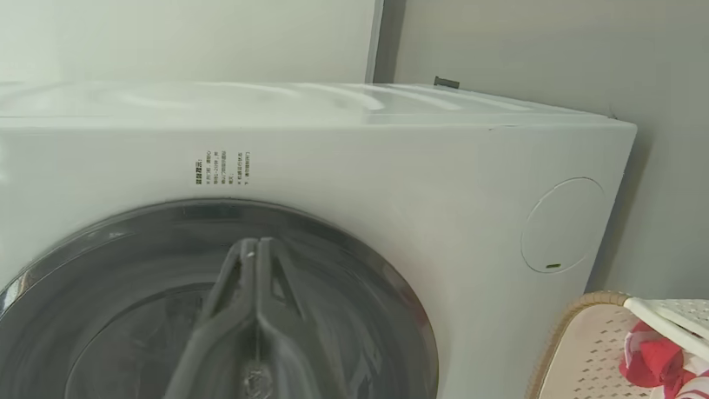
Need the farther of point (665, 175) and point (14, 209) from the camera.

Point (665, 175).

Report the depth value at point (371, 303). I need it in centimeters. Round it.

45 centimeters.

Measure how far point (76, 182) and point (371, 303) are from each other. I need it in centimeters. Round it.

31 centimeters.

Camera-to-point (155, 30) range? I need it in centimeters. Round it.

92 centimeters.

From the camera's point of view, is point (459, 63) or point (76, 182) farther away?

Point (459, 63).

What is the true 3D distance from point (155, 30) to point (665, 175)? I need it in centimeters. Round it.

94 centimeters.

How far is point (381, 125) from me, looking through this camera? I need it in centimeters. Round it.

42 centimeters.

